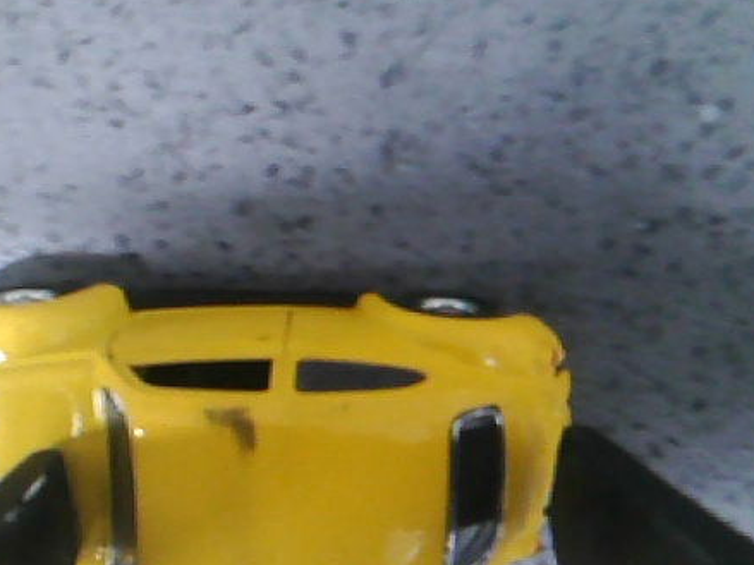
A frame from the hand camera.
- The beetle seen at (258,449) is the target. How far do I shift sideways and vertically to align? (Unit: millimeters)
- Left 9 mm, then up 11 mm.
